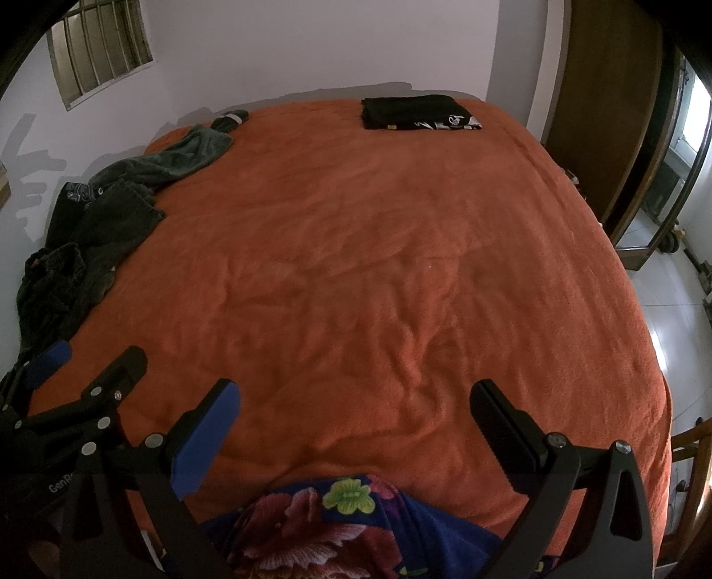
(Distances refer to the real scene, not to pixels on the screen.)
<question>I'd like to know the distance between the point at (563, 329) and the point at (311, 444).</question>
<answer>I get 34.6 centimeters.</answer>
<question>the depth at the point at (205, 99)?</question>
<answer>I'd estimate 89.0 centimeters.</answer>
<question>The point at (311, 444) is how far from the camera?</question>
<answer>I'd estimate 25.1 centimeters.</answer>
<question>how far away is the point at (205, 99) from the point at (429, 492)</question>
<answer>Somewhere around 155.1 centimeters.</answer>
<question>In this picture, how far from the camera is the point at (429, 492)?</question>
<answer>It's about 21.6 centimeters away.</answer>
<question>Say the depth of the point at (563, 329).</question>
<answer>Its depth is about 29.0 centimeters.</answer>
